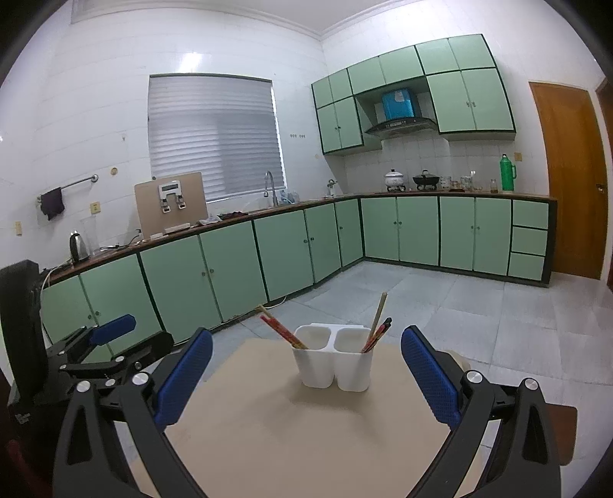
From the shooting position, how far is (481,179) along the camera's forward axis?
1868 mm

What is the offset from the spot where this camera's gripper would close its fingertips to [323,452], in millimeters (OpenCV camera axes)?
(25, 269, 153)

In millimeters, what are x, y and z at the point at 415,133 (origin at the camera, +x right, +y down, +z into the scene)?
(1257, -1483, 2235)

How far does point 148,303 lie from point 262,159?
175.9cm

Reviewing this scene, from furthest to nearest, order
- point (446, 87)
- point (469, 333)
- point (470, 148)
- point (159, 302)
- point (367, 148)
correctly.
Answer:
point (367, 148)
point (470, 148)
point (446, 87)
point (159, 302)
point (469, 333)

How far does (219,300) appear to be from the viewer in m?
1.588

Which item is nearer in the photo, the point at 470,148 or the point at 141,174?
the point at 141,174

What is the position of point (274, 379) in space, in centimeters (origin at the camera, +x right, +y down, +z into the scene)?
(-7.3, 26.3, 47.3)

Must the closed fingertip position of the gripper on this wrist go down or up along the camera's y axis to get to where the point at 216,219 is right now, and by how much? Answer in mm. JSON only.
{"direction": "up", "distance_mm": 333}

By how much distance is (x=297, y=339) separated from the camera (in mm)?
374

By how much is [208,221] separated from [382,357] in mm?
1466

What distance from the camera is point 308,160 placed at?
267.2 centimetres

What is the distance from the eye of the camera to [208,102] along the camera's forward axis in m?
1.737

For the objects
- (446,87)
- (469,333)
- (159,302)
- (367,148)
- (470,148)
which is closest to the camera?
(469,333)

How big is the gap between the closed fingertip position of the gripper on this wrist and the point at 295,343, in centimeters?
26.8

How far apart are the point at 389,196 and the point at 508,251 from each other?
132.0 centimetres

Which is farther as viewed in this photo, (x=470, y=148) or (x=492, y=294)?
(x=470, y=148)

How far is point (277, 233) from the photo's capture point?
1851 millimetres

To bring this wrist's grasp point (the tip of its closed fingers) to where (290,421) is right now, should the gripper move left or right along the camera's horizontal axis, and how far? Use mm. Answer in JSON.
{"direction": "left", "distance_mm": 31}

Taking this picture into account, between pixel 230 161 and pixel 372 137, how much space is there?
1.631 metres

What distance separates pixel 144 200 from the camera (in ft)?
4.285

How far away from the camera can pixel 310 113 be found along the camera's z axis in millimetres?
2595

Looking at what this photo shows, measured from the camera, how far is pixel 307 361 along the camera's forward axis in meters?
0.401

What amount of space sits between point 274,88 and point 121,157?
184.7 cm

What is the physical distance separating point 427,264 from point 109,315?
106.26 inches

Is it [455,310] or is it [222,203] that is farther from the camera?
[222,203]

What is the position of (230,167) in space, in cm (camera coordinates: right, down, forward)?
(-72.9, -89.3, 204.3)
